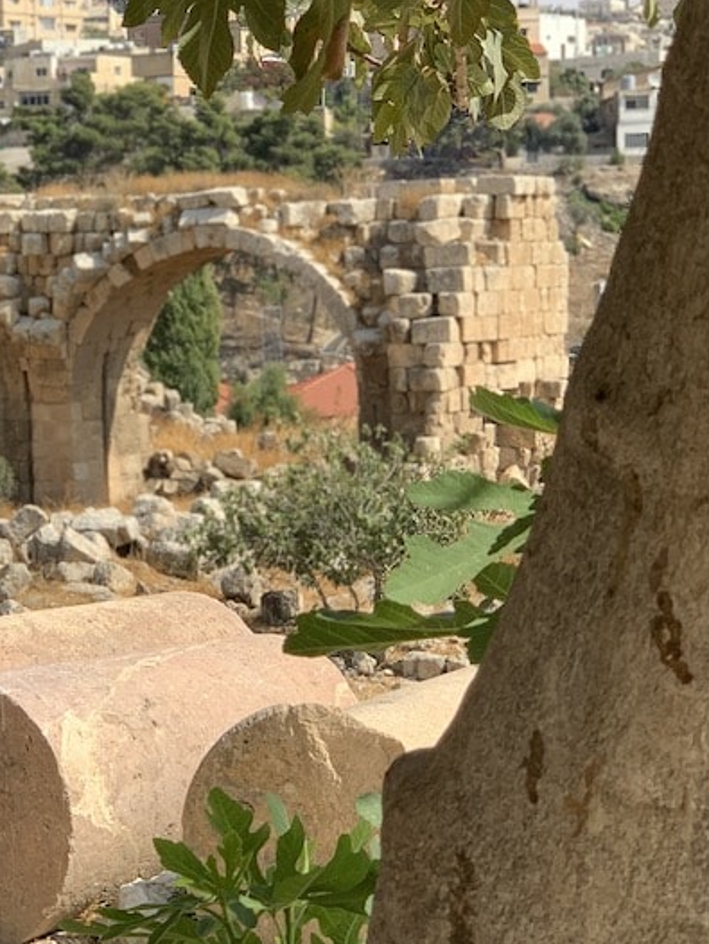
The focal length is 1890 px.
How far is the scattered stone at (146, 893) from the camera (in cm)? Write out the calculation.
Edge pixels: (116, 903), (176, 883)
True span ≈ 17.9 cm
Apparent span = sqrt((176 - 116)^2 + (903 - 883)^2) = 63 px
Distance from the camera = focal length * true span / apparent span = 1890 * 17.9 / 63 = 537.0 cm
